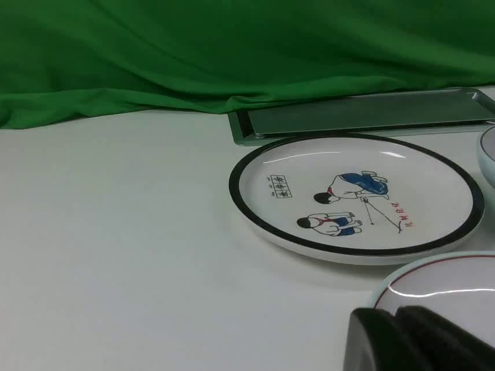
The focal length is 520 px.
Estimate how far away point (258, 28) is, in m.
0.591
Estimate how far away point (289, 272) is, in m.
0.364
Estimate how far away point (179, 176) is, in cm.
49.5
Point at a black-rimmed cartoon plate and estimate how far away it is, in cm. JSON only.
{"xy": [355, 198], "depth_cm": 42.5}
